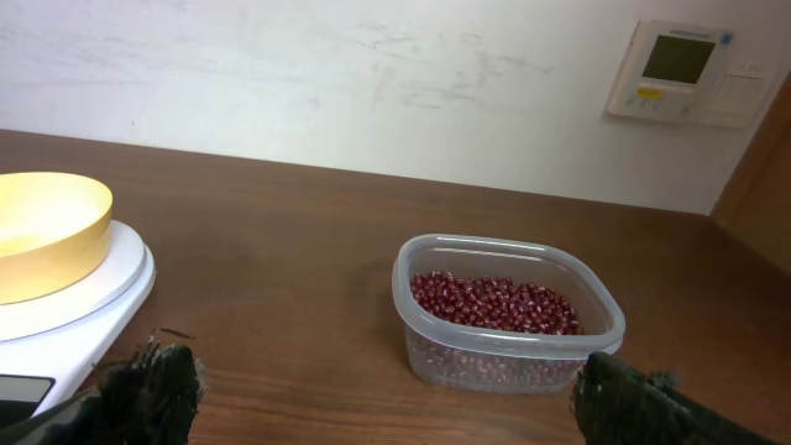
Which direction, left or right, would you tug the white scale located at (62, 328) to get it farther from the middle of the image? -> Left.
If the picture stays fixed, which way must the frame move to put the pale-yellow bowl located at (56, 204) in the centre, left or right? -> Left.
